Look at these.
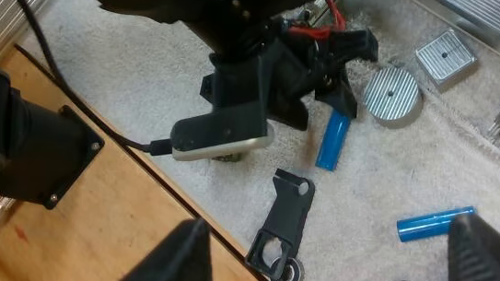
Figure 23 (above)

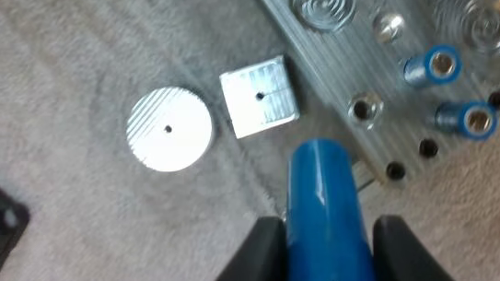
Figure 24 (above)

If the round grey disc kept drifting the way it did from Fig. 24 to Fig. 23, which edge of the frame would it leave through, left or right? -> right
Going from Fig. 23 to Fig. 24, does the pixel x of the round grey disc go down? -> yes
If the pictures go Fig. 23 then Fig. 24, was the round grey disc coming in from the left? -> no
